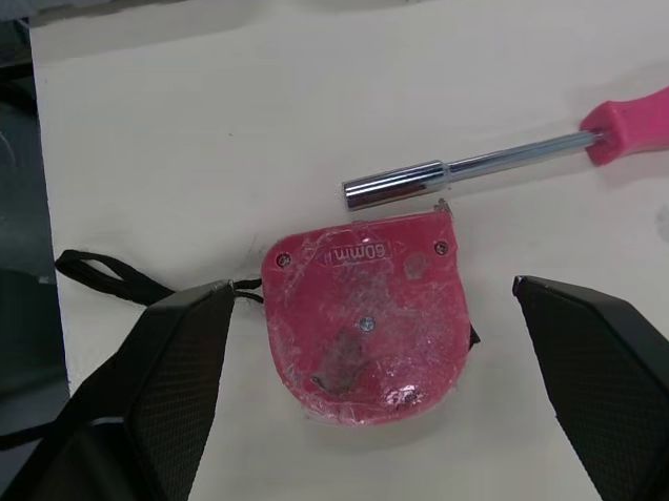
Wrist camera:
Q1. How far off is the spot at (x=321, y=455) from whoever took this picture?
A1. about 0.123m

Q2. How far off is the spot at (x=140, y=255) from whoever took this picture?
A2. about 0.138m

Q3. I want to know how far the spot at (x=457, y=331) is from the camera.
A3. about 0.118m

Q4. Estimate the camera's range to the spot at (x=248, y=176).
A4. about 0.145m

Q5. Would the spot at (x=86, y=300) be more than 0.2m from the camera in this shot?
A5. no

